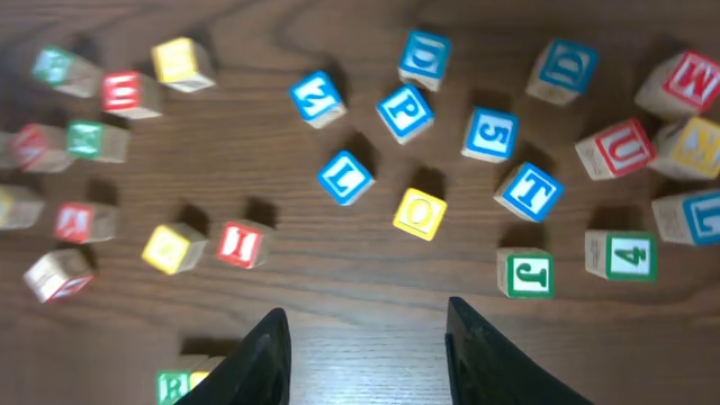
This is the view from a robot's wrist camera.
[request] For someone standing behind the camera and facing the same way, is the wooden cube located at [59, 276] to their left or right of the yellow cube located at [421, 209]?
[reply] Left
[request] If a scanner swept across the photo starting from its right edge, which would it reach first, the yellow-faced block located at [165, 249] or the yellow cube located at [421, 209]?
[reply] The yellow cube
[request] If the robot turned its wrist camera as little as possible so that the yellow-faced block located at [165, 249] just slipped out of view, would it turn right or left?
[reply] Right
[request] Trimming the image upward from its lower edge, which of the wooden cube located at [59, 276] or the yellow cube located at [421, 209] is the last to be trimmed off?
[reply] The yellow cube
